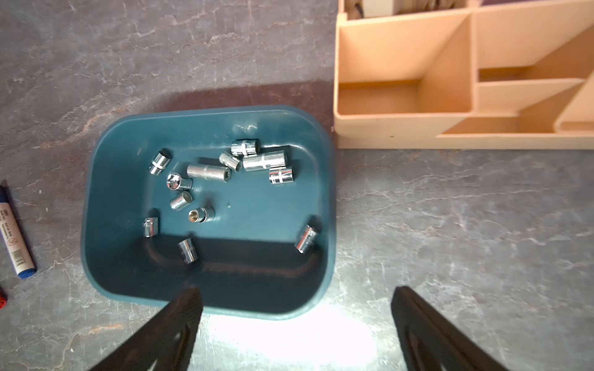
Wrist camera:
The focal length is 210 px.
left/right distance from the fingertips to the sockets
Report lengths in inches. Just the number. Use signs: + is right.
-3.8

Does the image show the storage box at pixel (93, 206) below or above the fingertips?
above

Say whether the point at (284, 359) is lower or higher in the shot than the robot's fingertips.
lower

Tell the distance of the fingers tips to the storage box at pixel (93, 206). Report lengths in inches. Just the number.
9.2

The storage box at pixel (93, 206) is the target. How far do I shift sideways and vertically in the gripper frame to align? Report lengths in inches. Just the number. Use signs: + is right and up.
[-8.0, -1.0]

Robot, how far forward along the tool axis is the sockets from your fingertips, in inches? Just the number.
6.1

